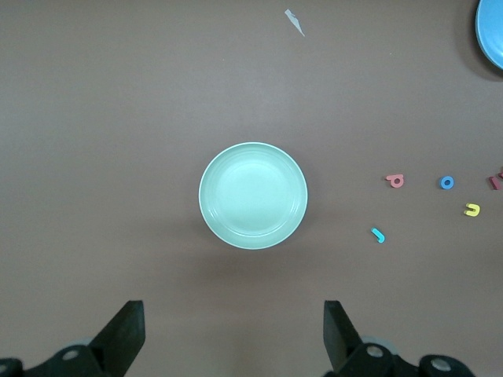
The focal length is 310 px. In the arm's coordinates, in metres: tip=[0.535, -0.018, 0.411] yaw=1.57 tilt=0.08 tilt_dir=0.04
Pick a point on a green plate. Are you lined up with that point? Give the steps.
Green plate: at (252, 188)
Spot straight below the gripper: (247, 187)
Offset right in the image ≈ 0.009 m
Offset up in the image ≈ 0.000 m
Image right, in the arm's axes = (cos(yaw), sin(yaw)) = (cos(1.57), sin(1.57)) = (0.001, 1.000)
Image up, in the arm's axes = (-sin(yaw), cos(yaw)) = (-1.000, 0.001)
Move = offset right × image right + offset up × image up = 0.009 × (0.001, 1.000) + 0.000 × (-1.000, 0.001) = (0.000, 0.009) m
Goal = tip + move = (0.535, -0.018) + (0.000, 0.009) = (0.535, -0.009) m
Length of the move = √(0.000² + 0.009²) = 0.009 m
Lined up (within 0.02 m)? 0.009 < 0.02, so yes
